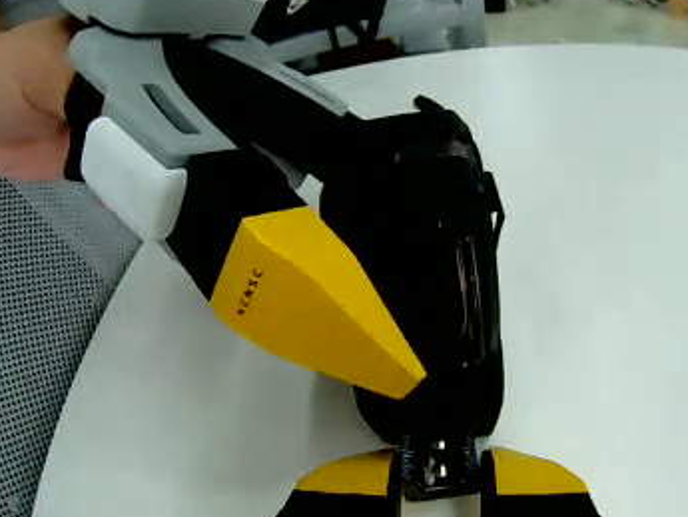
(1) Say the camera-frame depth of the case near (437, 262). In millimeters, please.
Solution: 105
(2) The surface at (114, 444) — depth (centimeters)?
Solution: 16.7
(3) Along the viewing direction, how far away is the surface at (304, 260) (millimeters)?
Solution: 86
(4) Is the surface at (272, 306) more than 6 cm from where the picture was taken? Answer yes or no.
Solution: Yes
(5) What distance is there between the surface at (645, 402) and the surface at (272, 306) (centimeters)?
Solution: 13.2
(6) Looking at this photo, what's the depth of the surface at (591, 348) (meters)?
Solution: 0.141
